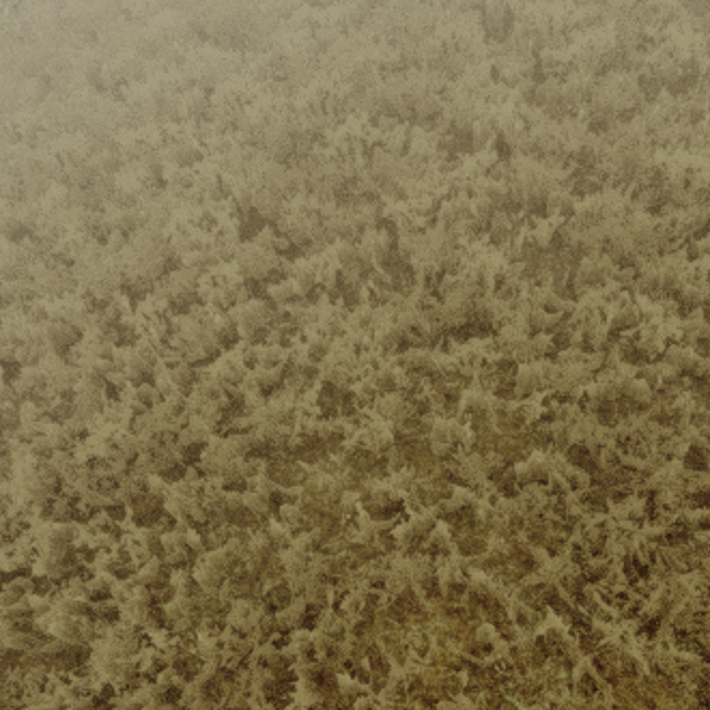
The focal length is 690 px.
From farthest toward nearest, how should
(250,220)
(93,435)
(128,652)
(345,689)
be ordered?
(250,220)
(93,435)
(128,652)
(345,689)

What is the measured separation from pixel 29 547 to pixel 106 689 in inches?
52.1

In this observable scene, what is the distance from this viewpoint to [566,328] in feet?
20.7

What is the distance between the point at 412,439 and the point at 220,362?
6.05 feet

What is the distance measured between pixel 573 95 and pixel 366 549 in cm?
521

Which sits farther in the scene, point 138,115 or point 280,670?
point 138,115

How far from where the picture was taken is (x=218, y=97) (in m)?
8.32

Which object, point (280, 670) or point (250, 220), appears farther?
point (250, 220)

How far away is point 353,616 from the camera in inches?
207

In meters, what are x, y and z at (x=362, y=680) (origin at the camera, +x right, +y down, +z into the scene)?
(0.02, 2.35, 5.06)

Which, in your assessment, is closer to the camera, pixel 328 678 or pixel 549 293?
pixel 328 678

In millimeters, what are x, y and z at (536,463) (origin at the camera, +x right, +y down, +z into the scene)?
(1338, 817, 5447)

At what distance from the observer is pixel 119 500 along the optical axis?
6080 millimetres

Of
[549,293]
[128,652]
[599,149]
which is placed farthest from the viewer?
[599,149]

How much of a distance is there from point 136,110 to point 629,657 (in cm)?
812

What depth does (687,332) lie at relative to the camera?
236 inches

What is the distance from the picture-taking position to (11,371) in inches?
285

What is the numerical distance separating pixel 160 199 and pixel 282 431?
11.5 ft

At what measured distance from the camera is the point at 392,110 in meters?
8.21

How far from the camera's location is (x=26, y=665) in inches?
216

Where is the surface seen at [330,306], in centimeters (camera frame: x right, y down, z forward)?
(-26, -45, 630)

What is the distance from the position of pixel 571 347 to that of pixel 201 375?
329cm

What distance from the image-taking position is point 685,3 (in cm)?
803
